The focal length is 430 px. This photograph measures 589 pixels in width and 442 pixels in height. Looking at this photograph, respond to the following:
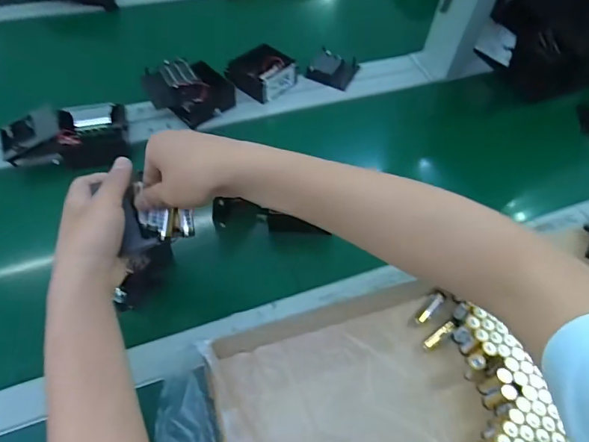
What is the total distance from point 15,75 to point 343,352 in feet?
3.113

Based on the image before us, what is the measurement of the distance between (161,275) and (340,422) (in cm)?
26.8

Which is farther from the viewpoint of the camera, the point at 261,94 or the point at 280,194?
the point at 261,94

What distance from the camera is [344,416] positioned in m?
0.422

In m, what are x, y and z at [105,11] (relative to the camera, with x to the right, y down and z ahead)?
(-0.381, -0.422, 0.861)

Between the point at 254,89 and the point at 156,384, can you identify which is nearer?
the point at 156,384

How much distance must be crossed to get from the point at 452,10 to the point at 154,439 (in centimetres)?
74.3

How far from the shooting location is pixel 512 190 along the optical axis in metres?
0.884

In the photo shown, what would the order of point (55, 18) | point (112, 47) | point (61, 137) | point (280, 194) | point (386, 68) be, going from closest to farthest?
point (280, 194) < point (61, 137) < point (386, 68) < point (55, 18) < point (112, 47)

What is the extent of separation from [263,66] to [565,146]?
563 millimetres

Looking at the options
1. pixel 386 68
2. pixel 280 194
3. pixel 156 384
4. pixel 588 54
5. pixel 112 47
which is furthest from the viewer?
pixel 112 47

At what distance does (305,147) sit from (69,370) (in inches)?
23.27

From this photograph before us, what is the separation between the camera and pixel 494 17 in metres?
0.766

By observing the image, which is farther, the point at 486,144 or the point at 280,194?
the point at 486,144

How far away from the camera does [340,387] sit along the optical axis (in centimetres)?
43.6

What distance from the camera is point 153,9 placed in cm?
87.0

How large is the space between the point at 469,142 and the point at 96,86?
0.858 meters

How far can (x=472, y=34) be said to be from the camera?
711 mm

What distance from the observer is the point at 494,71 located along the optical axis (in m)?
0.786

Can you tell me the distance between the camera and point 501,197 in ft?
2.965

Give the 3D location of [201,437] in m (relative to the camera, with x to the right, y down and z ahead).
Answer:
(-0.088, 0.206, 0.407)

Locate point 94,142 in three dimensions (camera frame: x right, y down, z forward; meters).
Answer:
(-0.294, -0.115, 0.628)

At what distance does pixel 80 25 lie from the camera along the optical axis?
2.897 ft
